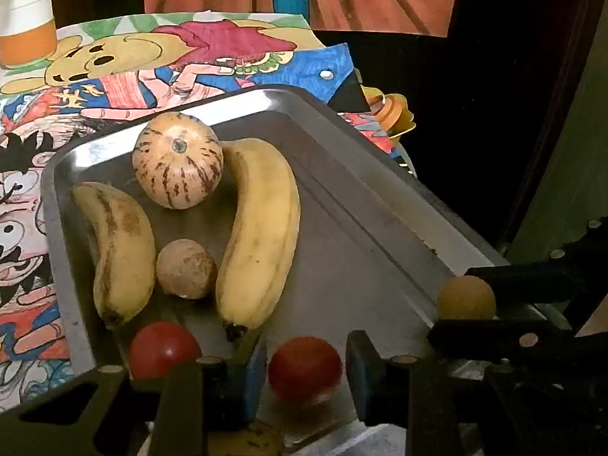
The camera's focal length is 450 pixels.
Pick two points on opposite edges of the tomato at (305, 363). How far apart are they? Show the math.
Physical span: about 2.4 cm
Edges: (305, 336), (305, 403)
Span in the image = 403 - 336 = 67 px
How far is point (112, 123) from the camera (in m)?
0.321
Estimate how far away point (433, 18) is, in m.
0.799
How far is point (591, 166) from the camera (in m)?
0.673
